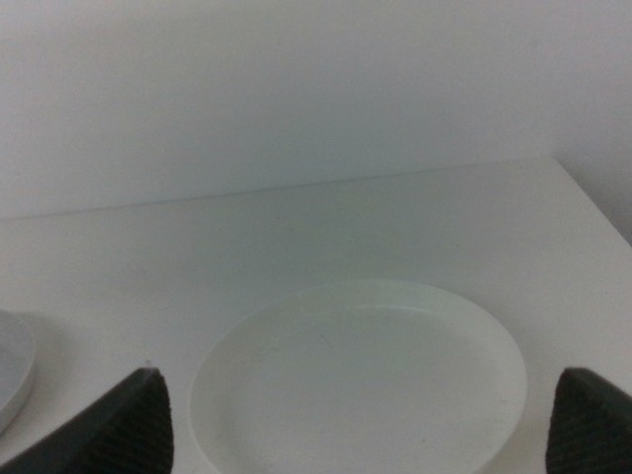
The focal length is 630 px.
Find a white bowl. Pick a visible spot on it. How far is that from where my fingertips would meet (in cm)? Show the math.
Where the fingertips would meet: pixel (362, 415), depth ~ 11.9 cm
White bowl: pixel (358, 384), depth ~ 36.6 cm
Ahead = object depth - fingertip depth = 36.6 - 11.9 = 24.7 cm
Right of the fingertips ~ 1.1 cm
Down from the fingertips ~ 4.8 cm
Total distance = sqrt(ahead**2 + right**2 + down**2) = sqrt(24.7**2 + 1.1**2 + 4.8**2) = 25.2 cm
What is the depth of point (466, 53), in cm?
58.0
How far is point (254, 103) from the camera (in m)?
0.606
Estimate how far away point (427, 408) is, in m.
0.342
